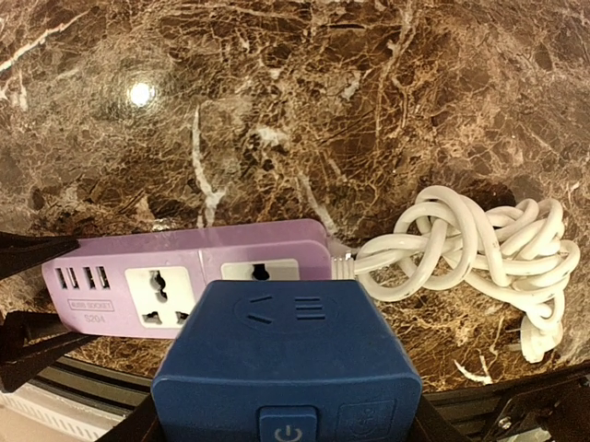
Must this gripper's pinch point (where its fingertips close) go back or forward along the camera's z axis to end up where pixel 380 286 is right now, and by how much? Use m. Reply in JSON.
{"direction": "forward", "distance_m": 0.063}

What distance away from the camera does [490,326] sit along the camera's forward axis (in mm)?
181

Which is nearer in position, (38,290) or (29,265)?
(29,265)

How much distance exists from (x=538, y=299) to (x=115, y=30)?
26.3cm

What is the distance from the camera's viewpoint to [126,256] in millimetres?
136

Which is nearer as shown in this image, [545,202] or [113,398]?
[113,398]

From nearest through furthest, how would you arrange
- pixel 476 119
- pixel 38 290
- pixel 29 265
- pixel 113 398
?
1. pixel 113 398
2. pixel 29 265
3. pixel 476 119
4. pixel 38 290

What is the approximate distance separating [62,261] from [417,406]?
170 mm

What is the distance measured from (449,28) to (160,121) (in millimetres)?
160

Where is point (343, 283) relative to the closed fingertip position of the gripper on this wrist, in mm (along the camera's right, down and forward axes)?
(19, -31, 12)

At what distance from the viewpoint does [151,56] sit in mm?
138

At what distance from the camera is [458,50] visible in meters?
0.134

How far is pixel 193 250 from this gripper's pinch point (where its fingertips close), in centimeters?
7.0

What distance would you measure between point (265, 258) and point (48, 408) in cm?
29.9

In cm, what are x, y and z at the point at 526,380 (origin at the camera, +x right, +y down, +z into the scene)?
(21.6, 14.2, 20.2)

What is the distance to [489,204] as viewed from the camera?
15.7 centimetres

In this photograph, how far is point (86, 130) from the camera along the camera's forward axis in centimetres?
14.9

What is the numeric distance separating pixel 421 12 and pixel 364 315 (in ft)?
0.493

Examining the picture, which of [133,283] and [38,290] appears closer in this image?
[133,283]

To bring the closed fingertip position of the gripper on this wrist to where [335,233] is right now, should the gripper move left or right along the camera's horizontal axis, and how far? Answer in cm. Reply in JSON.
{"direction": "right", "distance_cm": 2.5}

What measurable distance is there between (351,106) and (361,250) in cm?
7.3

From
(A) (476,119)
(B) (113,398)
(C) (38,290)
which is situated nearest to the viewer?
(B) (113,398)

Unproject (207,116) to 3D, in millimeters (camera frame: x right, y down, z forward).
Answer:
(-39, -52, 147)

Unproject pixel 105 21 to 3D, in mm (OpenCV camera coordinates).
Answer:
(-100, -111, 131)

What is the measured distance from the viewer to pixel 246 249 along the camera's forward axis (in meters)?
0.133

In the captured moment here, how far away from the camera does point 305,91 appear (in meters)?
0.144

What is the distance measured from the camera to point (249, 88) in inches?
5.65
